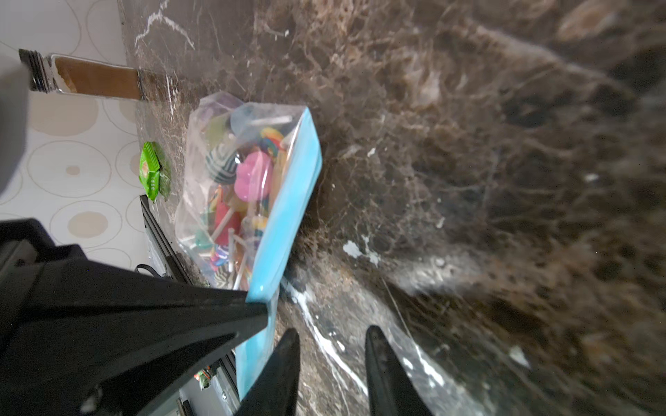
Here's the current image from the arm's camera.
Question: Approach-axis distance from fingertips to the green packet at (153, 172), please.
Answer: 26.6cm.

Question: What is the projected distance from the fingertips to the strip at (288, 215) along the approach direction?
Answer: 2.1cm.

Question: How big a vertical shift, in the gripper's frame, aims the gripper at the strip at (288, 215)?
Answer: Up by 4.2cm.

Question: How far should the hand move laterally to line up with the strip at (288, 215)?
Answer: Left by 1.8cm.

Question: How far to the left or right of where the gripper is pointing is the green packet at (153, 172)?
Answer: Left by 26.8cm.

